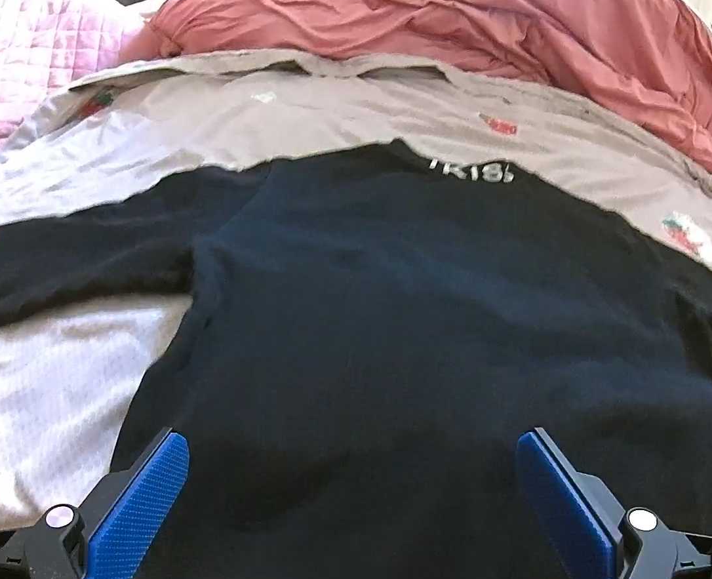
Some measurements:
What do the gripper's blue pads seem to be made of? They seem to be made of a textured rubber or soft plastic.
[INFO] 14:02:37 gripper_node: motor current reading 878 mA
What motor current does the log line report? The log line reports a motor current of 878 mA.
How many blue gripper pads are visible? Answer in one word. Two
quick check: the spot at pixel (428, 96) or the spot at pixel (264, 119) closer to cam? Of the spot at pixel (428, 96) and the spot at pixel (264, 119), the camera is closer to the spot at pixel (264, 119).
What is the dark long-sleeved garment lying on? It is lying on a pale cloth with small red printed designs.
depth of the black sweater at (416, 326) The camera sees the black sweater at (416, 326) at a depth of 230 mm.
